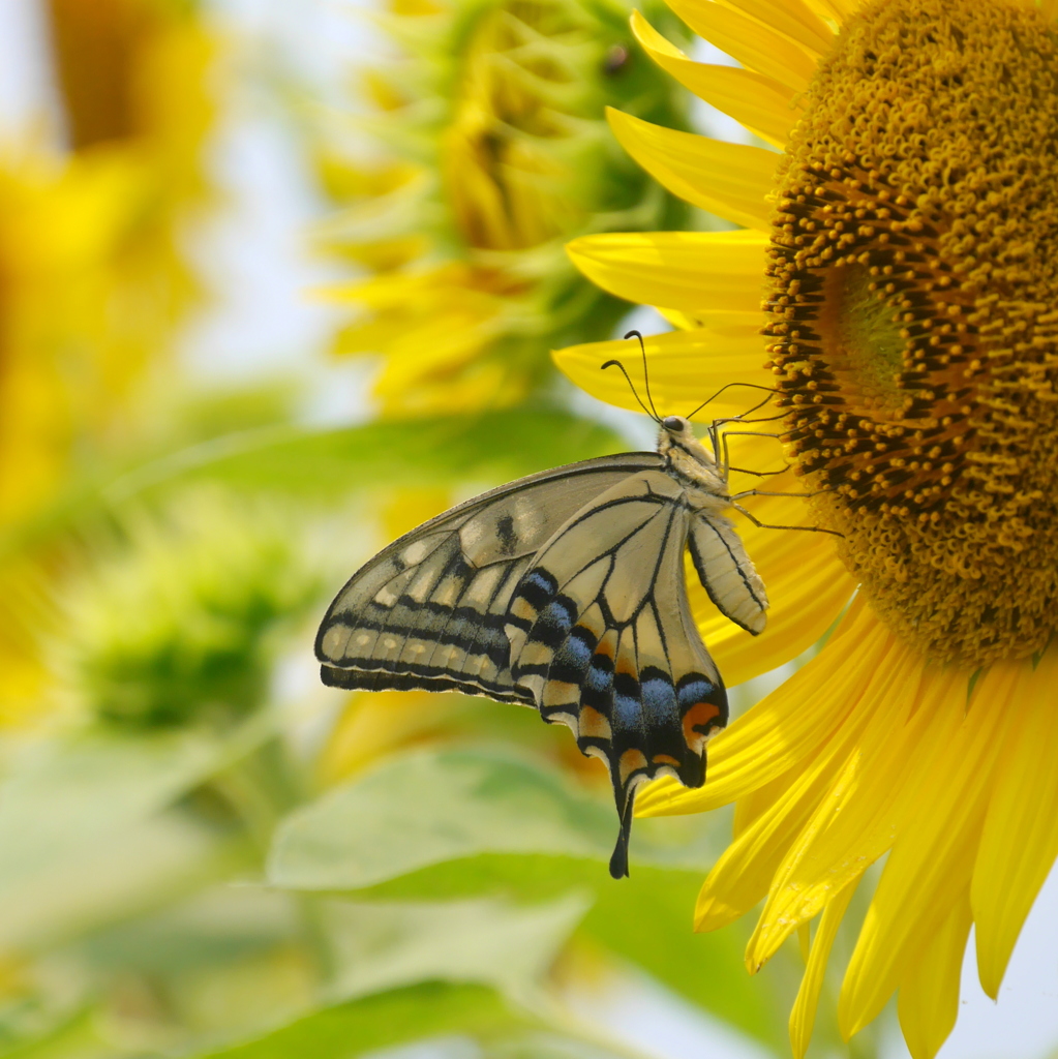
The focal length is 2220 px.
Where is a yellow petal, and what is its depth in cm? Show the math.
Pixel: (927, 853)
Endpoints: (850, 1034), (1003, 666)
Size in pixels = sqrt((1003 - 850)**2 + (1034 - 666)**2) = 399 px
Actual size ~ 4.1 cm
Distance from the camera = focal length * actual size / size in pixels = 2220 * 4.1 / 399 = 22.8 cm
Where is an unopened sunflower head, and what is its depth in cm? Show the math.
Pixel: (182, 615)
Endpoints: (79, 702), (289, 526)
Size in pixels = sqrt((289 - 79)**2 + (702 - 526)**2) = 274 px
Actual size ~ 4.4 cm
Distance from the camera = focal length * actual size / size in pixels = 2220 * 4.4 / 274 = 35.6 cm
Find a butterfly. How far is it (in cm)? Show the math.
Pixel: (566, 608)
Endpoints: (320, 633), (760, 582)
Size in pixels = sqrt((760 - 320)**2 + (633 - 582)**2) = 443 px
Actual size ~ 5.0 cm
Distance from the camera = focal length * actual size / size in pixels = 2220 * 5.0 / 443 = 25.1 cm
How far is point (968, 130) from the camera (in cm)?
22.6
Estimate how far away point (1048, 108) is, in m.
0.221
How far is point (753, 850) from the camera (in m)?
0.236
